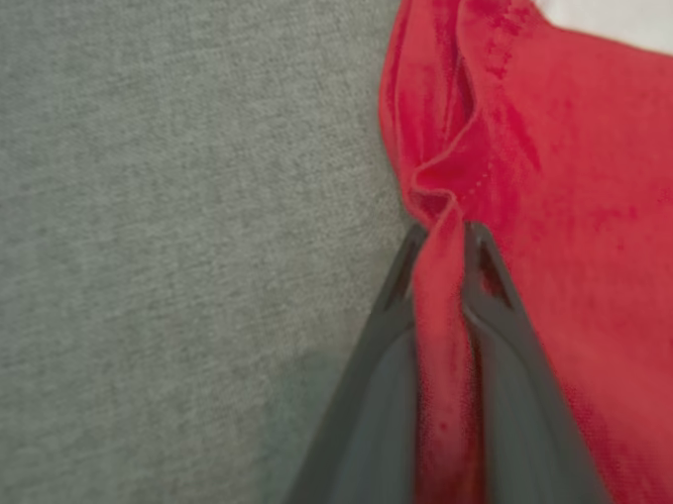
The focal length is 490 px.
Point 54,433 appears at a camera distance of 96 mm.
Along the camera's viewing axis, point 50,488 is 94 mm out.
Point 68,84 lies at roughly 114 mm from the camera.
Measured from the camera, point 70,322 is 100 mm away.
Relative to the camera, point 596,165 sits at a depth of 92 mm.
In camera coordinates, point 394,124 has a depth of 101 mm.
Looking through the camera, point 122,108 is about 111 mm away.
